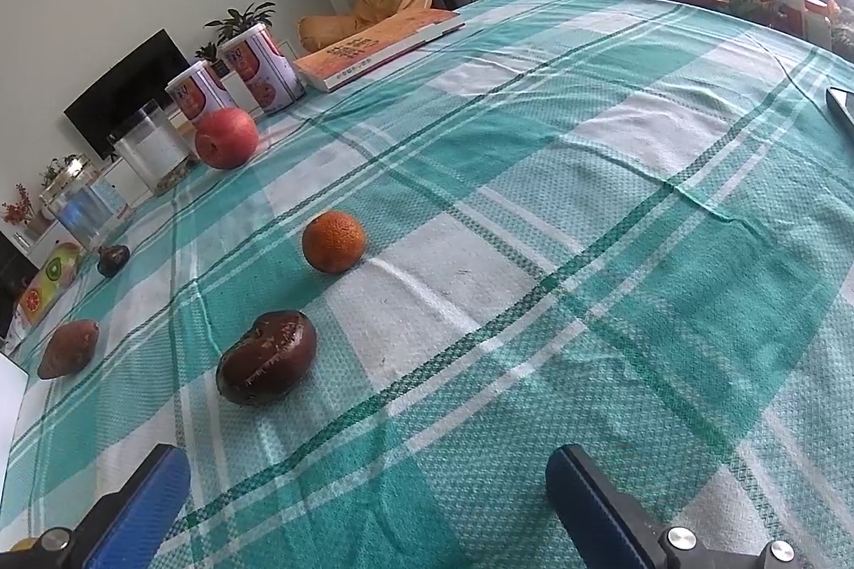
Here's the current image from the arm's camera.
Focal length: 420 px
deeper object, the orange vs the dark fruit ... The orange
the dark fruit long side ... 4.7 cm
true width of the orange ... 3.3 cm
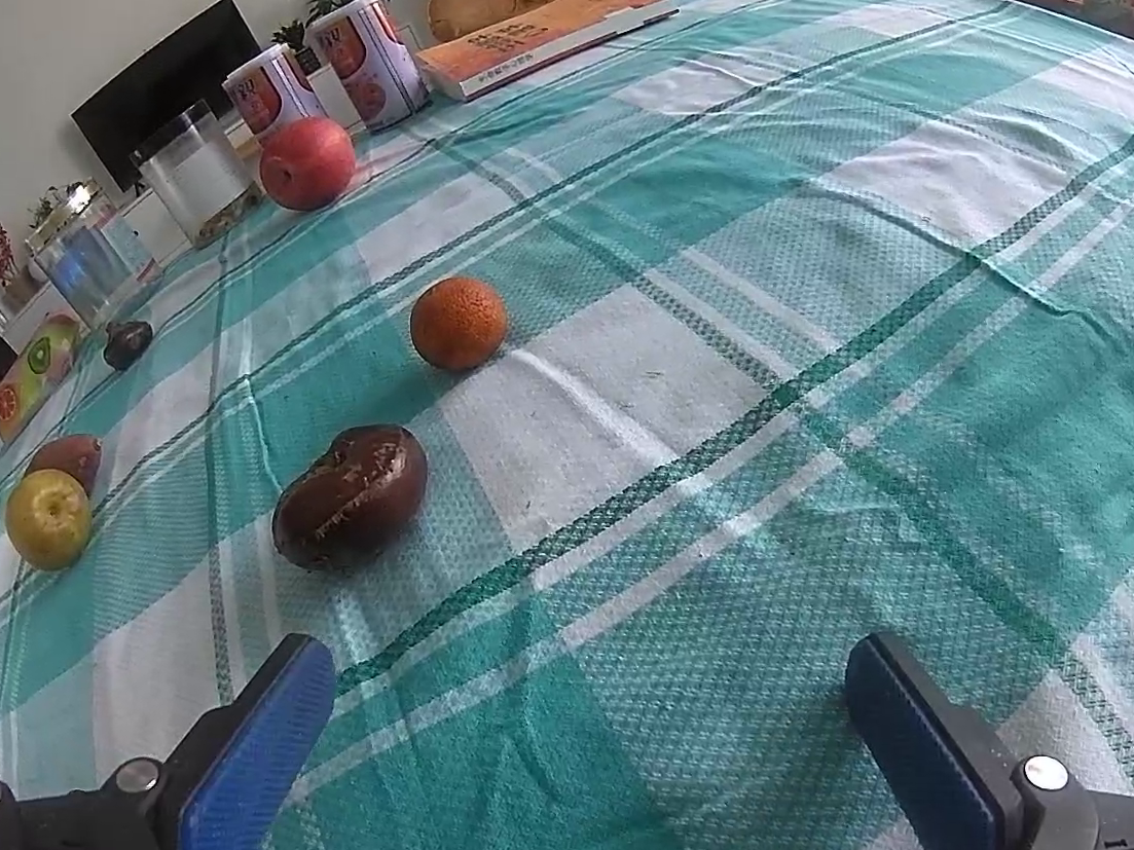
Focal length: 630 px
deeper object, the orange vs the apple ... The apple
